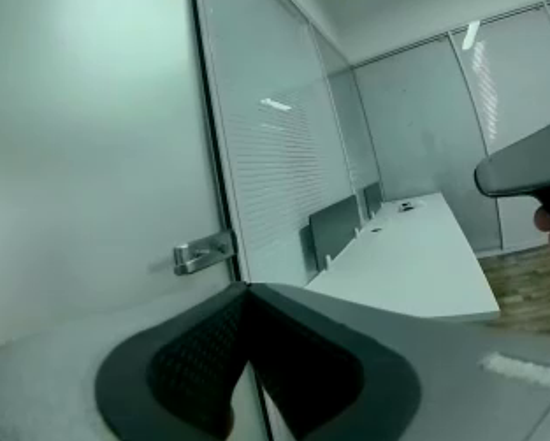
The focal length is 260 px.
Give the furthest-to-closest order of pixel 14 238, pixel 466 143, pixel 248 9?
pixel 466 143
pixel 248 9
pixel 14 238

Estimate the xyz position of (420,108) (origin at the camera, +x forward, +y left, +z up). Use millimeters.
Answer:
(2454, -1552, 1092)

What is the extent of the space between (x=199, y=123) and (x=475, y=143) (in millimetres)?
2775

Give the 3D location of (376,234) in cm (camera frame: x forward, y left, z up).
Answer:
(154.5, -59.0, -9.4)

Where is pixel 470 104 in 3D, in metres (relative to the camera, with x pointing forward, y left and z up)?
(2.209, -1.986, 1.037)

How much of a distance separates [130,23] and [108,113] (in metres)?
0.26

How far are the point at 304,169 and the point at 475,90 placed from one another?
2332 mm

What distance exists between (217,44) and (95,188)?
618 mm

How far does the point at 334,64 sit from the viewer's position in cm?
201.3

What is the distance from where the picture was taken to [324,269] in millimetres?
1122

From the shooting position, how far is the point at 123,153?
461 millimetres

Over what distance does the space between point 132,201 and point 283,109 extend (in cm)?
80.0

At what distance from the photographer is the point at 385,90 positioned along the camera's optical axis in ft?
8.44

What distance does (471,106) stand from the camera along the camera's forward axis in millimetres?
2208

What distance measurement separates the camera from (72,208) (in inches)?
14.84

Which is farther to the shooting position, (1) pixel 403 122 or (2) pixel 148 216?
(1) pixel 403 122

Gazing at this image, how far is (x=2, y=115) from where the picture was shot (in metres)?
0.26

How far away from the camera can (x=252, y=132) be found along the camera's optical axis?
85.0 cm

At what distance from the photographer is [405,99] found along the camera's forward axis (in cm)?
250.8

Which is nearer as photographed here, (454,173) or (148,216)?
(148,216)

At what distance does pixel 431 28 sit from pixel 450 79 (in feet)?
1.91

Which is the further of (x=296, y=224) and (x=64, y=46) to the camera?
(x=296, y=224)

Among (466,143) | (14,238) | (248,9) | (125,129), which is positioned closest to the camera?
(14,238)
